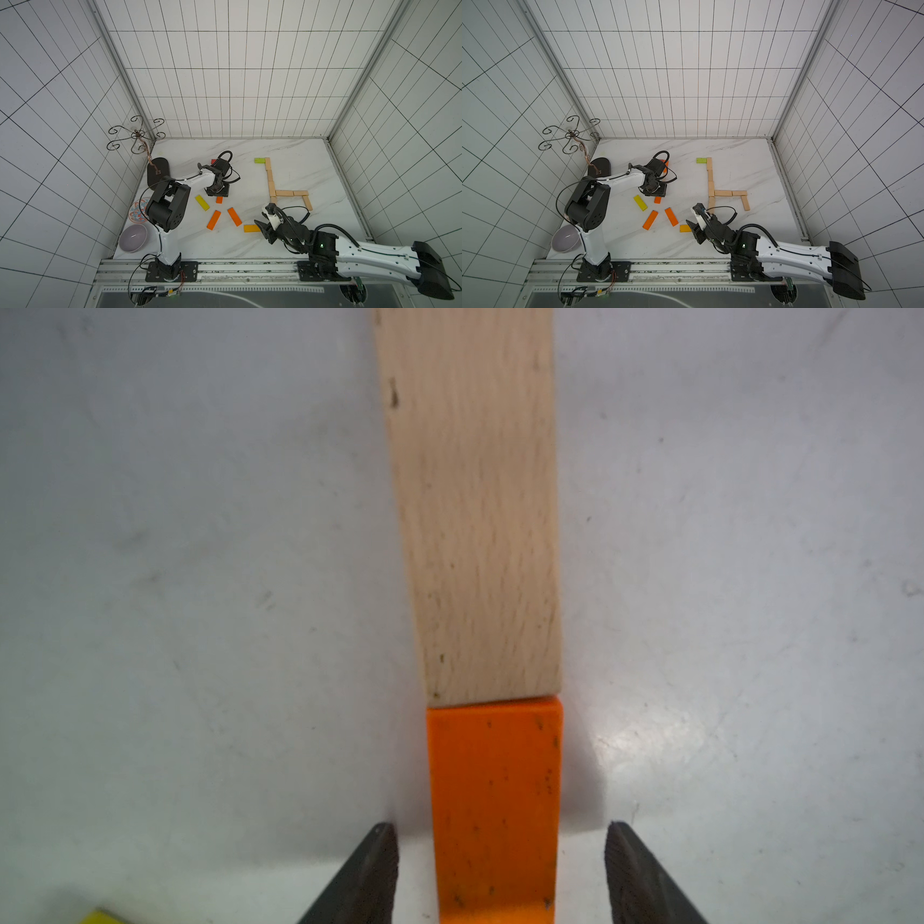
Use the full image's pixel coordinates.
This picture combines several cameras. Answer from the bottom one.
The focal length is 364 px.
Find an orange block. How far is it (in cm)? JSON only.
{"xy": [495, 812], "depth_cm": 8.0}
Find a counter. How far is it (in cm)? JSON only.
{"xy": [180, 589], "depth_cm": 7.5}
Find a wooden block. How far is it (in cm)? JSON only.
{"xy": [479, 504], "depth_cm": 6.4}
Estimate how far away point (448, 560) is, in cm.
6.6
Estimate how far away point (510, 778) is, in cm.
7.8
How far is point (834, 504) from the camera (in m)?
0.080
